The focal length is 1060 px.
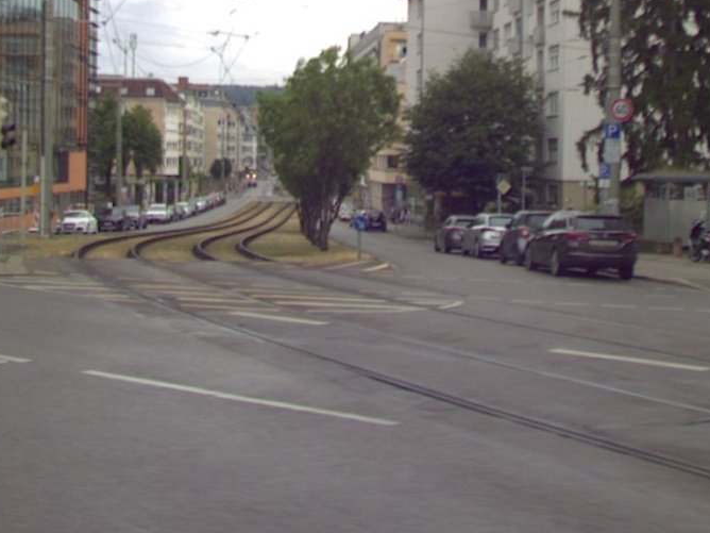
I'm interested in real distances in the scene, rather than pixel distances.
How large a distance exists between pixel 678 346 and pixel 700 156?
3413 cm

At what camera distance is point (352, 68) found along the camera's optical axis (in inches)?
1330

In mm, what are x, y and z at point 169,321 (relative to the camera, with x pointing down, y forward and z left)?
(580, 11850, 2064)

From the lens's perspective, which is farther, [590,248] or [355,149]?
[355,149]

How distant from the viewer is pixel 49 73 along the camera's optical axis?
3828 centimetres

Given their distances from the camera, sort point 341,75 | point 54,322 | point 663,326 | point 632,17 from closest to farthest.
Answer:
point 54,322 → point 663,326 → point 341,75 → point 632,17

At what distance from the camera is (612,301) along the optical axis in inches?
635

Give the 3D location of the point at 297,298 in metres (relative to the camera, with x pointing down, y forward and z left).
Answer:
(0.41, 14.78, 0.81)

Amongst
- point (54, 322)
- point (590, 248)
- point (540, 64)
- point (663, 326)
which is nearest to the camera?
point (54, 322)

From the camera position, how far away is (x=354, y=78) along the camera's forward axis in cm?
3392

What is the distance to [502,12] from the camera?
247 feet

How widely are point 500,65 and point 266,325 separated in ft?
184

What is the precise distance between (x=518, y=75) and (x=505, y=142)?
14.7ft

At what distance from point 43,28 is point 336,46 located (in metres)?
11.2

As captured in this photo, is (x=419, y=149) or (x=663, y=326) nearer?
(x=663, y=326)

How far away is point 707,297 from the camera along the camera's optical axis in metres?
17.4

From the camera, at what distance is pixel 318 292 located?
52.7ft

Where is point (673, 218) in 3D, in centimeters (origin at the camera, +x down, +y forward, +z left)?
(-162, 3583, -1064)

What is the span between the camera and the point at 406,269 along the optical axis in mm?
24014

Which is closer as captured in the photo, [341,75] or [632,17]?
[341,75]

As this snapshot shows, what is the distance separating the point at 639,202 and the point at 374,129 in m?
15.3

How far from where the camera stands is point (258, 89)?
4018cm

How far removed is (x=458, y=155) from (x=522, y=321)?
4912 cm
